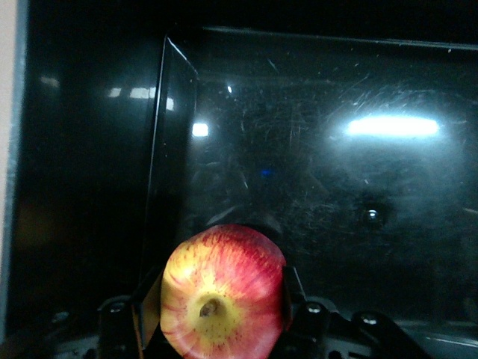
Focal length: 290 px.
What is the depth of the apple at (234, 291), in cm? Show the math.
Real size ~ 5.9 cm
Endpoints: (160, 291), (283, 291)
Size in the image = 283 - 160 = 123 px
Depth = focal length * real size / size in the image = 290 * 5.9 / 123 = 13.9 cm
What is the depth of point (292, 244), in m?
0.189
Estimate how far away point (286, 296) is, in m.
0.133
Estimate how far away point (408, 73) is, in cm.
17.6
